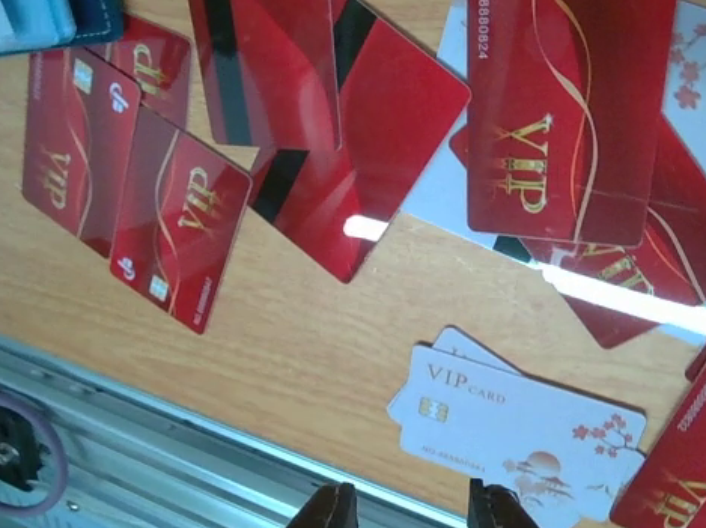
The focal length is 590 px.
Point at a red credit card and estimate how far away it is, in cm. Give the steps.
Pixel: (568, 42)
Edges: (474, 97), (661, 97)
Span in the image = 661 - 474 = 187 px
Real span ≈ 5.1 cm
Distance from the camera = focal length * real span / span in the image = 590 * 5.1 / 187 = 16.1 cm
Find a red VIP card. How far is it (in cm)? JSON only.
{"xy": [83, 103], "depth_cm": 23.2}
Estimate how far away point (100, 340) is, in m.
0.30
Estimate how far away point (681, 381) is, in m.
0.19
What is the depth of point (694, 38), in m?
0.15
